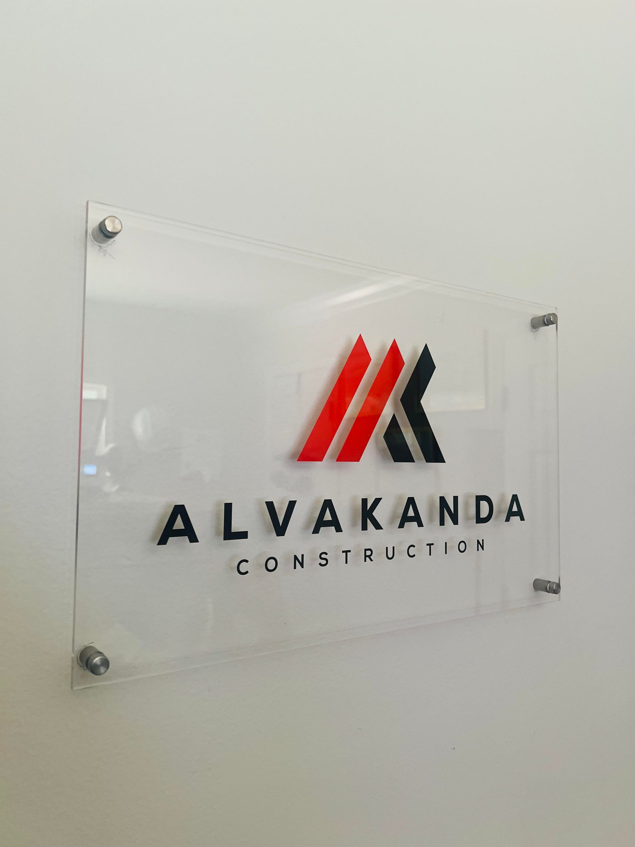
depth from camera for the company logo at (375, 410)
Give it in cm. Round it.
Roughly 82 centimeters from the viewpoint.
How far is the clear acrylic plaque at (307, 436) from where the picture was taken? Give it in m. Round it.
It's roughly 0.78 meters from the lens.
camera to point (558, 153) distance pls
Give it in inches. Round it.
The camera is 41 inches from point (558, 153).
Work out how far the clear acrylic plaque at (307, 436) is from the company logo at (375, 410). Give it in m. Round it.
Just about 0.08 meters.
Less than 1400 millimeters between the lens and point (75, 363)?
yes
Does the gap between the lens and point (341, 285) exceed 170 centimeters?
no
